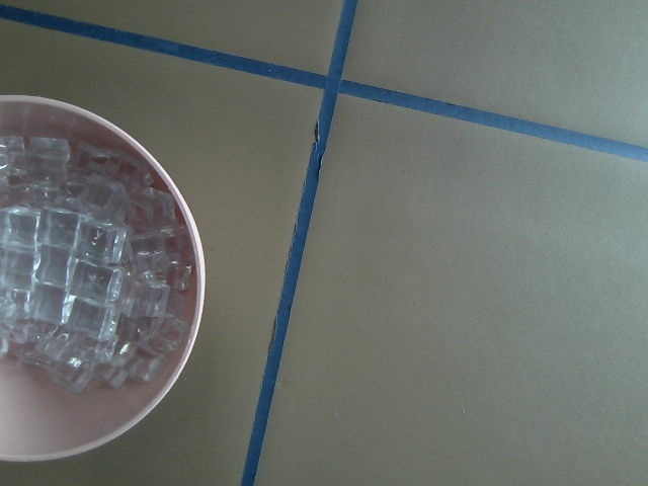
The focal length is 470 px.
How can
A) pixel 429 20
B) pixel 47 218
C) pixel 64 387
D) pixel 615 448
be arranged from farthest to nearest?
pixel 615 448
pixel 429 20
pixel 64 387
pixel 47 218

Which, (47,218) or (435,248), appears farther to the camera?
(435,248)

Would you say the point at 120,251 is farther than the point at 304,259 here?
No

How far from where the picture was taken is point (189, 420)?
0.36 metres

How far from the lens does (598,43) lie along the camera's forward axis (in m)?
0.35

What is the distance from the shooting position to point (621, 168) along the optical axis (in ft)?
1.17

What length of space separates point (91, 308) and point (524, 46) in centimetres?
35.7

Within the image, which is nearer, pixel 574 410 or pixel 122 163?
pixel 122 163

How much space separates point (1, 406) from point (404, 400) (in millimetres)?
277

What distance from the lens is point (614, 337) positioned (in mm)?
365

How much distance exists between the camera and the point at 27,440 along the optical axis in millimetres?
276

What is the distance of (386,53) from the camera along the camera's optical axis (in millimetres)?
347

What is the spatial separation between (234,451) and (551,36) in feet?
1.30

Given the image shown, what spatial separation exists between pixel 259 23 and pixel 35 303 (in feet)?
0.81

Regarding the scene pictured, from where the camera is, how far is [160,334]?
30.4 centimetres

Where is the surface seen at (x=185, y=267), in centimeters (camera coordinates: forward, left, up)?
(30.4, 9.1, -1.7)

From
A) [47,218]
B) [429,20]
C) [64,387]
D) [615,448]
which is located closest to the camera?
[47,218]

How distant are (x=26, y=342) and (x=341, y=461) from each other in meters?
0.24

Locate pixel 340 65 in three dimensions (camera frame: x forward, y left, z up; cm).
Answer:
(34.7, -1.1, 13.1)

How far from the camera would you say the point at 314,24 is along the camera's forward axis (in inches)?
13.58

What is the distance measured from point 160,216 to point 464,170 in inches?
8.69

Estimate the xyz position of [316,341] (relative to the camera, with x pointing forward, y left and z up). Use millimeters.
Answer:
(359, 7, -77)

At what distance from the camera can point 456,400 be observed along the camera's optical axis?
36.5 cm
